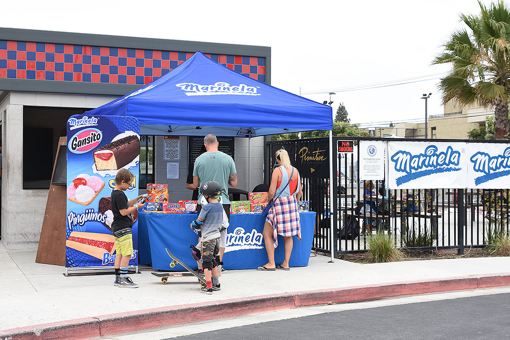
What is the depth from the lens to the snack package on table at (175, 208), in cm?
890.6
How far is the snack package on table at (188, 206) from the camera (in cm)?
892.2
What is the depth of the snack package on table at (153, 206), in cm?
893.0
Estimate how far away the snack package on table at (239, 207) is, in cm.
932.8
